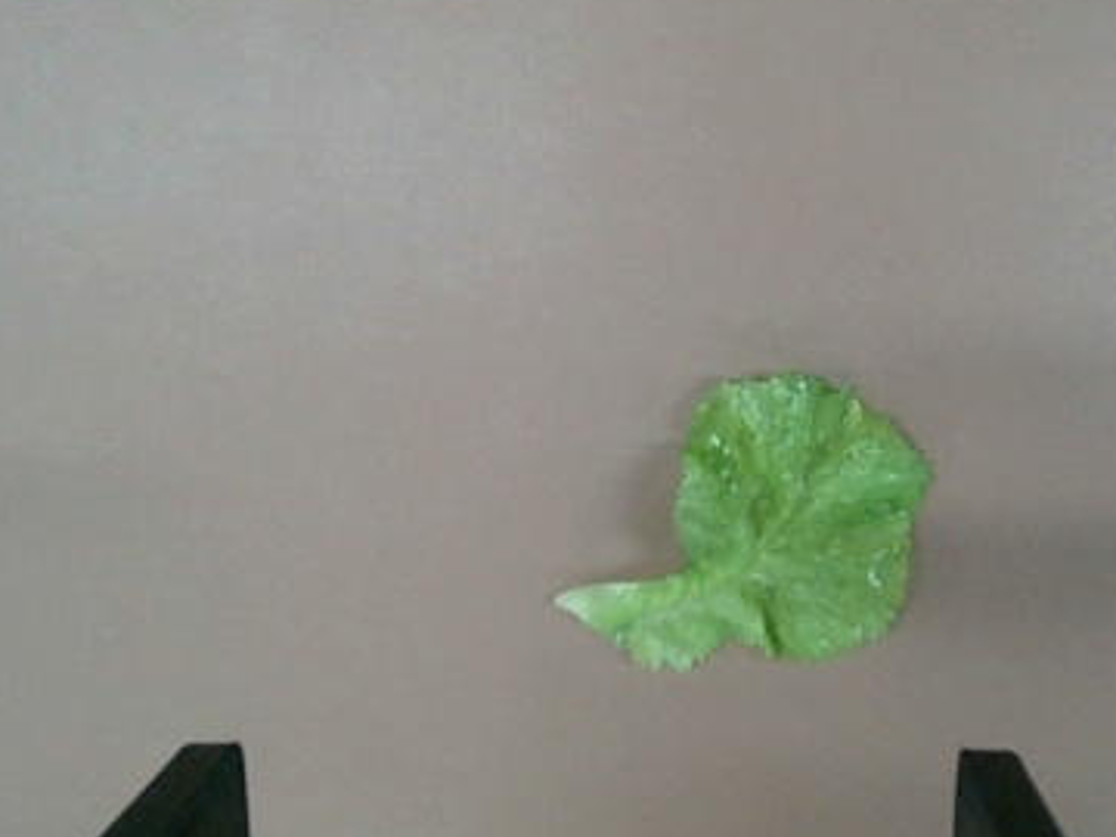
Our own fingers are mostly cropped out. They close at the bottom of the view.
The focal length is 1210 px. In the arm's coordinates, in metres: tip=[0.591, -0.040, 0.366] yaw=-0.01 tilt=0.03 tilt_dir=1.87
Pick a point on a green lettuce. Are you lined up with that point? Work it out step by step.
Green lettuce: pixel (801, 482)
Going straight down, the gripper lands at: (661, 450)
Gap right in the image ≈ 0.061 m
Gap up in the image ≈ -0.014 m
Image right, in the arm's axes = (cos(yaw), sin(yaw)) = (cos(-0.01), sin(-0.01)) = (1.000, -0.010)
Image up, in the arm's axes = (-sin(yaw), cos(yaw)) = (0.010, 1.000)
Move = gap right × image right + gap up × image up = 0.061 × (1.000, -0.010) + (-0.014) × (0.010, 1.000) = (0.061, -0.015) m
Target = tip + move = (0.591, -0.040) + (0.061, -0.015) = (0.652, -0.055) m
Distance to move = √(0.061² + (-0.015)²) = 0.063 m
Lined up (within 0.02 m)? 0.063 ≥ 0.02, so no
